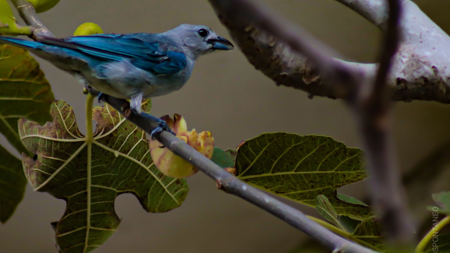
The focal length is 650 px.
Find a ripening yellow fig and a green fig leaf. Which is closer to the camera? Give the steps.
Ripening yellow fig: pixel (174, 160), depth: about 38.0 cm
Green fig leaf: pixel (93, 173), depth: about 45.8 cm
Comparison: 38.0 < 45.8
Answer: ripening yellow fig
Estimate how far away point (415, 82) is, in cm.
40.1
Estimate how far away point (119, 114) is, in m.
0.45
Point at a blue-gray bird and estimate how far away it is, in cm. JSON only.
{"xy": [129, 61], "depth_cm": 50.3}
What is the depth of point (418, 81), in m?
0.40
